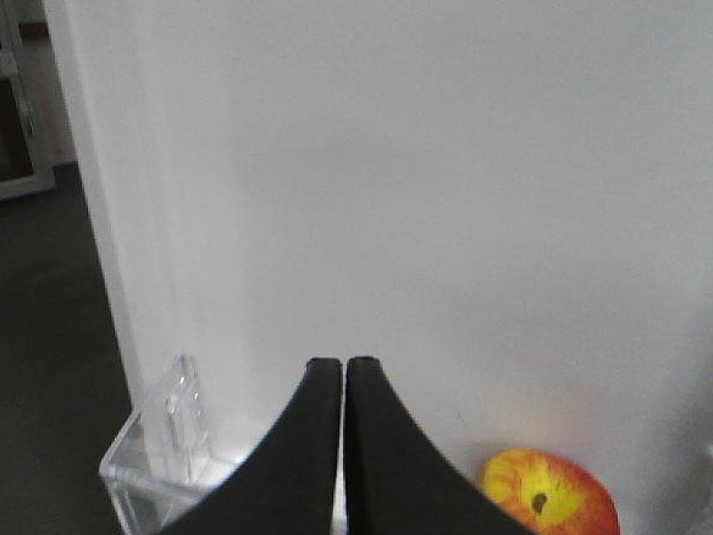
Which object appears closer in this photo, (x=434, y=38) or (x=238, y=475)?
(x=238, y=475)

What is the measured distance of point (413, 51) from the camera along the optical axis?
227 mm

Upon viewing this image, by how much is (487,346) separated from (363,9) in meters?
0.150

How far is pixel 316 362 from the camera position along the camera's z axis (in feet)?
0.360

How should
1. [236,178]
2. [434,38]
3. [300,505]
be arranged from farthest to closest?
[236,178]
[434,38]
[300,505]

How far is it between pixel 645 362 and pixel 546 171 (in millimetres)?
91

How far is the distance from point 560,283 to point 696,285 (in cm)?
4.8

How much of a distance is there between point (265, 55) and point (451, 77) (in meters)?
0.076

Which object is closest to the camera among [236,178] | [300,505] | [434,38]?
[300,505]

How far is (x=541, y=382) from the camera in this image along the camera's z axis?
10.56 inches

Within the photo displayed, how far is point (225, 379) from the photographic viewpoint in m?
0.312

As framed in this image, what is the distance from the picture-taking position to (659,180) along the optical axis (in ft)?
0.721

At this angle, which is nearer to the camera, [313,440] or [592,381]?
[313,440]

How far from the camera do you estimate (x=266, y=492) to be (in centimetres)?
7.1

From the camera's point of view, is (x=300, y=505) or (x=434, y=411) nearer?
(x=300, y=505)

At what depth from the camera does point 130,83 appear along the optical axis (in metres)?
0.257

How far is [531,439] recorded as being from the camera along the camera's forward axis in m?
0.285

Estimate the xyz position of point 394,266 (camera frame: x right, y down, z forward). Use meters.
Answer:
(0.017, 0.000, 0.262)

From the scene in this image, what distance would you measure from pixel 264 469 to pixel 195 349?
0.243m

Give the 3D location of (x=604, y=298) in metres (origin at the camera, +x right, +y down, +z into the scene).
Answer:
(0.099, 0.012, 0.242)

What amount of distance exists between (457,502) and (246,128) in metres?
0.219

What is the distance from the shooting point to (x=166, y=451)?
30.6 centimetres

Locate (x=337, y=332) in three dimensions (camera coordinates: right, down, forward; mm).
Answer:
(-9, 31, 285)
